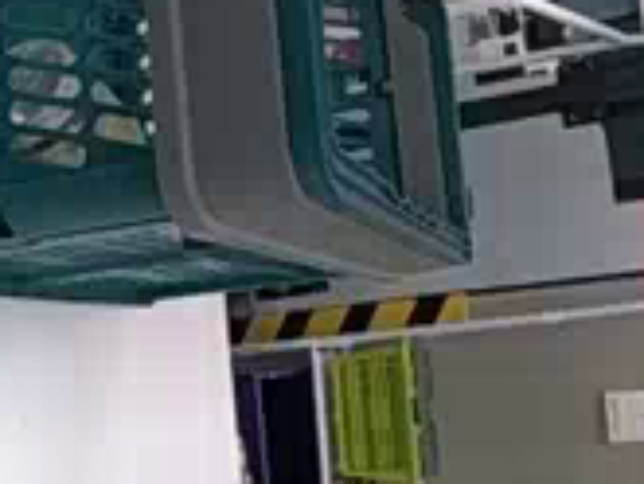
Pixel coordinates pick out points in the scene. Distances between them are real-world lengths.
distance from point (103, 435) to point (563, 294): 185.7 cm
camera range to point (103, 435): 54.6 cm
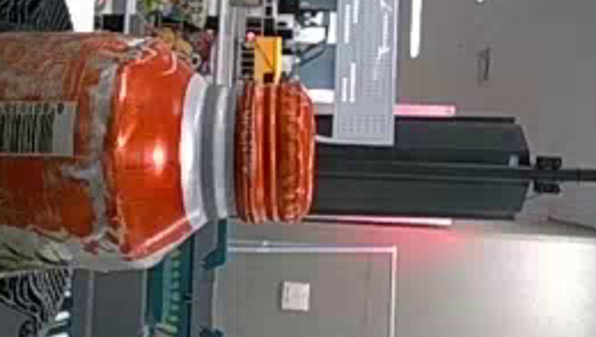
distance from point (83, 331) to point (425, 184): 143.6 cm
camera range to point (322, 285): 236.0 cm
